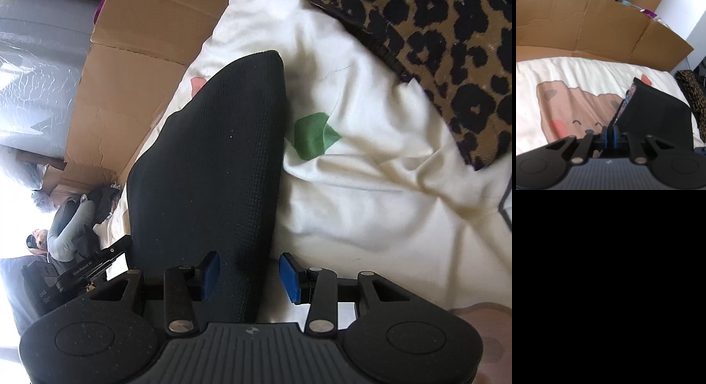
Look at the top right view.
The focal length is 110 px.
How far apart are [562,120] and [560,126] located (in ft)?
0.04

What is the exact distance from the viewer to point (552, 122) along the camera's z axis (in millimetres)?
155

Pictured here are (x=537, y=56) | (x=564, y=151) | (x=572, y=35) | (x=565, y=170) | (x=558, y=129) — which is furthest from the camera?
(x=572, y=35)

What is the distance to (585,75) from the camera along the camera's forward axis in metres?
0.26

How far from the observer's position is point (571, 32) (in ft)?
1.11

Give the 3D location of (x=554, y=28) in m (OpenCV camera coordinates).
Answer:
(-0.207, -0.255, 0.312)

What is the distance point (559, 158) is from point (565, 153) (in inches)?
0.44

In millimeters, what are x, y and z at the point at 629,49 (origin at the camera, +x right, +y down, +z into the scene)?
(72, -177, 393)

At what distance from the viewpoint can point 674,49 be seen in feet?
1.18

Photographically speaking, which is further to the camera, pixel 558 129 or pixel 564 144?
pixel 558 129

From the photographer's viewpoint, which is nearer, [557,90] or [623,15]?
[557,90]

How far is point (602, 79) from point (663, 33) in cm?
28.5

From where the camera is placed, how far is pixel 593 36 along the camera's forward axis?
35.6cm

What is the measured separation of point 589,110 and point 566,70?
0.393 feet

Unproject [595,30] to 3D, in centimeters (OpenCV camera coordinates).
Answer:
(-5.6, -23.2, 34.0)

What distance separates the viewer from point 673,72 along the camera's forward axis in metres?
0.49

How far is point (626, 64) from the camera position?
37.4 cm

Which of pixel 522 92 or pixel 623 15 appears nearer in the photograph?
pixel 522 92

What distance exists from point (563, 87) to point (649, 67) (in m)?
0.37

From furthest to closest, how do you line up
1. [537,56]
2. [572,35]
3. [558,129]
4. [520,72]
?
[572,35] → [537,56] → [520,72] → [558,129]

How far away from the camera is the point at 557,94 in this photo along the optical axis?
0.19 meters

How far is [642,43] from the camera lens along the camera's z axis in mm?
363

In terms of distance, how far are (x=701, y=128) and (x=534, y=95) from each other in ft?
1.80
